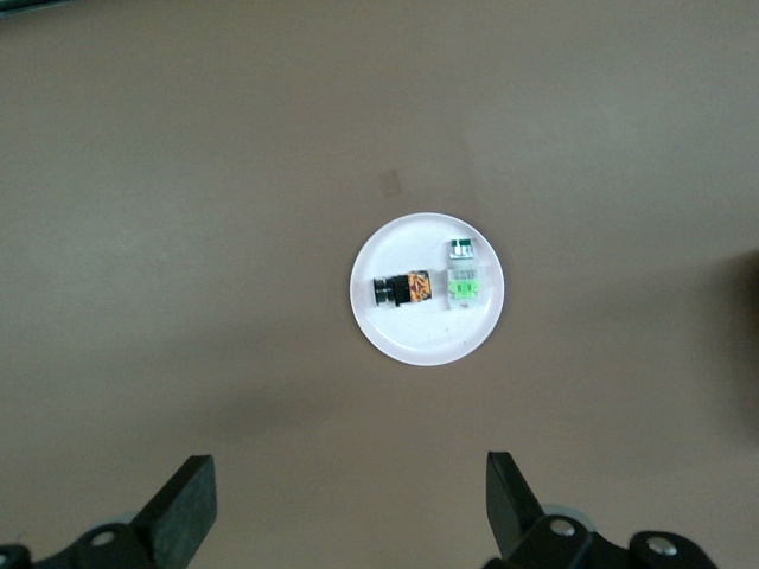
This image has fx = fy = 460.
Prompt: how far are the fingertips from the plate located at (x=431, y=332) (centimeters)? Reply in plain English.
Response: I estimate 41.7 cm.

